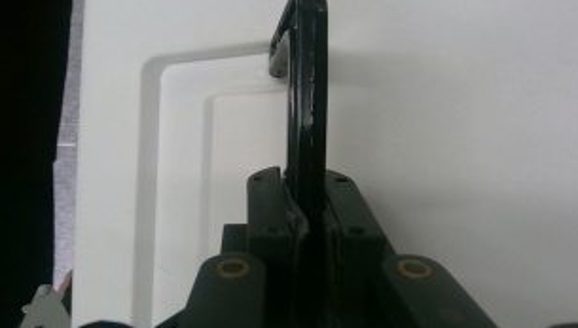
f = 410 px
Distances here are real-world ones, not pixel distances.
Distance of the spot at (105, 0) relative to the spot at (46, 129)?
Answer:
95.5cm
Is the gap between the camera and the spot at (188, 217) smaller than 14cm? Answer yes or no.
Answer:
no
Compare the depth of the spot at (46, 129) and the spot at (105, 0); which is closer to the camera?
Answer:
the spot at (105, 0)
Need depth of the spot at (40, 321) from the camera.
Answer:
22.4cm
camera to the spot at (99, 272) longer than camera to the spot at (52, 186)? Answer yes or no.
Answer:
no
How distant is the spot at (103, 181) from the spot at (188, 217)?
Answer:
5.5cm
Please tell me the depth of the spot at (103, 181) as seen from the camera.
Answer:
22.0cm
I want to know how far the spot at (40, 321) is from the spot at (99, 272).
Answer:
5.0cm
